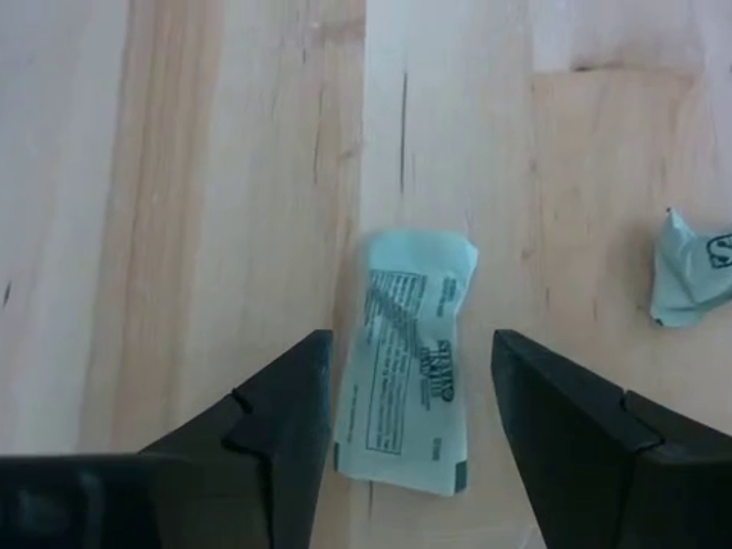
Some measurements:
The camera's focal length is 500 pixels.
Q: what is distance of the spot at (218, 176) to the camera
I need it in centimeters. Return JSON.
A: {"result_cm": 13.8}
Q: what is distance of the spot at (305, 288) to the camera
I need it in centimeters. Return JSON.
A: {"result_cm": 12.7}
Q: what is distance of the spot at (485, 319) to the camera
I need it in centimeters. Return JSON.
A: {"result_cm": 11.9}
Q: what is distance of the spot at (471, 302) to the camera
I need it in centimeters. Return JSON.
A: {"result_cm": 12.0}
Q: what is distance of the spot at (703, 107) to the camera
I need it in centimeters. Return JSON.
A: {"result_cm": 12.3}
